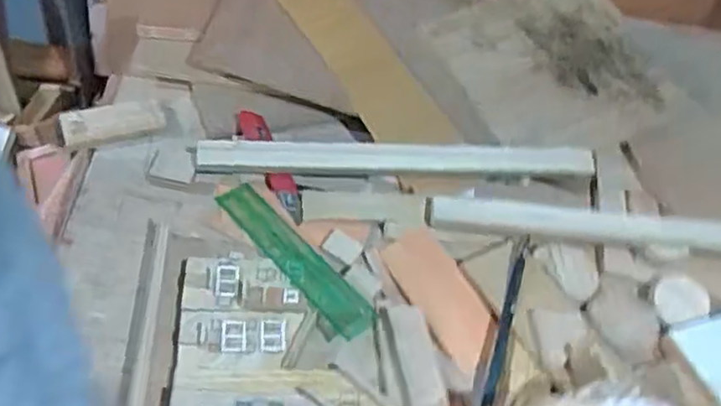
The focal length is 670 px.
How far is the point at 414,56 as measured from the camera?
0.952m

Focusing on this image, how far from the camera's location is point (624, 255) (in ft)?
2.767

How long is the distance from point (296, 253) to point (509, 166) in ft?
0.970

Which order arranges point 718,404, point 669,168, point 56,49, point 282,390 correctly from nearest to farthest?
point 282,390, point 718,404, point 669,168, point 56,49

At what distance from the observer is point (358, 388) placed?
65.6cm

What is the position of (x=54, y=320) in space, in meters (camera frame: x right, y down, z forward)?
(-0.132, 0.050, 0.276)

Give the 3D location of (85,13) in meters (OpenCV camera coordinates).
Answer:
(-0.799, -0.546, 1.874)

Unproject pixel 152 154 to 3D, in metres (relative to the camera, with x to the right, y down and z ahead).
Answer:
(-0.260, -0.060, 0.809)

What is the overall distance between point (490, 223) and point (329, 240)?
0.638 ft

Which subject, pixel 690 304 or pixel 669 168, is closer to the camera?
pixel 690 304

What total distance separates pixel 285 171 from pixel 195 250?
14.6cm

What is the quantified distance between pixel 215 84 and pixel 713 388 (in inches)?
27.43

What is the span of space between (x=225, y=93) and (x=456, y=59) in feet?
1.048

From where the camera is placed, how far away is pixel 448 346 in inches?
28.09

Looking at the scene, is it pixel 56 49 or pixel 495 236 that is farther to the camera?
pixel 56 49

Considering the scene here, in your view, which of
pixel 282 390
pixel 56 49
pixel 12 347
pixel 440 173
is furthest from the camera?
pixel 56 49

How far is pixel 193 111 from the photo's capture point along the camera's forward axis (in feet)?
2.896

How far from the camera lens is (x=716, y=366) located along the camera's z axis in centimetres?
74.7

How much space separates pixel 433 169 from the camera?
2.743 feet

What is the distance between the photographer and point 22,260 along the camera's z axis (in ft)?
0.847

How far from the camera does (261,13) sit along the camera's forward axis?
101.0 centimetres

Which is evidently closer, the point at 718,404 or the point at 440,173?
the point at 718,404

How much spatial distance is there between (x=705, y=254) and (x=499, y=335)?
0.298 meters
